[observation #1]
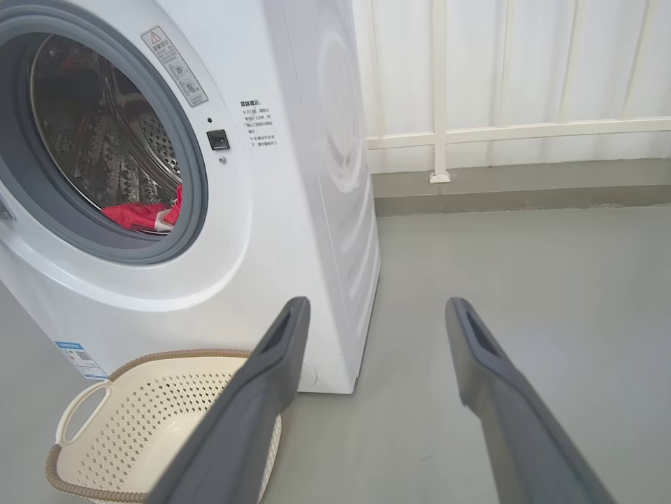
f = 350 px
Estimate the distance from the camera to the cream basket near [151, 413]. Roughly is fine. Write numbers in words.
Sixty centimetres.
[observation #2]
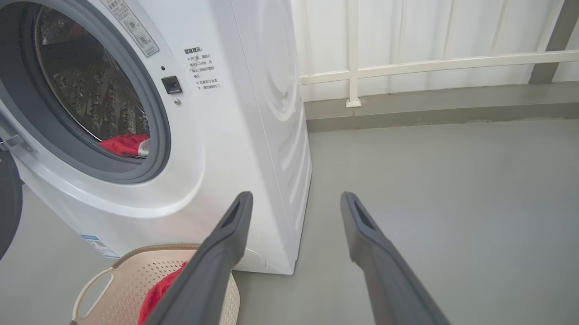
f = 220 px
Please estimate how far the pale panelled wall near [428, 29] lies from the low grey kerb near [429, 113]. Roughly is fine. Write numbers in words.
Thirty-three centimetres.
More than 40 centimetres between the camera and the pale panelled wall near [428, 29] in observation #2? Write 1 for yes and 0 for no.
1
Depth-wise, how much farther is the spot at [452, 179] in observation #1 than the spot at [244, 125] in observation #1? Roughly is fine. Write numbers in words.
Seventy-eight centimetres.
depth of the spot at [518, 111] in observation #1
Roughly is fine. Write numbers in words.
One hundred one centimetres.
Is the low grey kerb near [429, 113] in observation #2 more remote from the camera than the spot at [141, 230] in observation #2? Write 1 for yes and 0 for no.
1
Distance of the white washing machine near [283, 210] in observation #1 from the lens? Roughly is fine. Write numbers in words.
Forty centimetres.
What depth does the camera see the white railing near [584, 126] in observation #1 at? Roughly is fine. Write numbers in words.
Ninety-six centimetres.
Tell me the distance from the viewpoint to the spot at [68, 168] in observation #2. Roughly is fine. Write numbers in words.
Forty-three centimetres.
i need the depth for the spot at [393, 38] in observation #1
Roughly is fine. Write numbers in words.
Ninety-seven centimetres.
